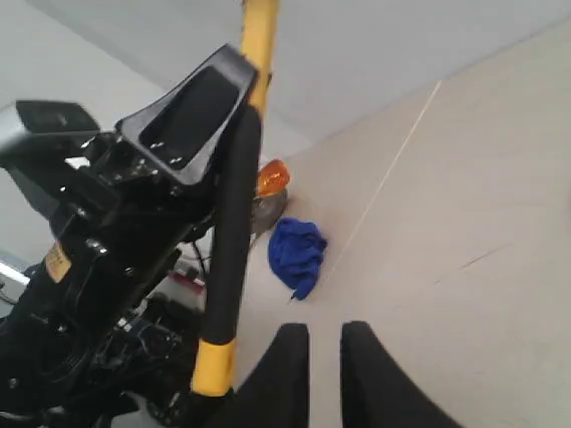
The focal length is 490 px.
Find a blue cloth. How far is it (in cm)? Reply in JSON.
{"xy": [297, 245], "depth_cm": 94.2}
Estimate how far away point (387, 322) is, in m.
0.595
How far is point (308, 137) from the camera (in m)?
1.609
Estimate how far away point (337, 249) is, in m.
0.884
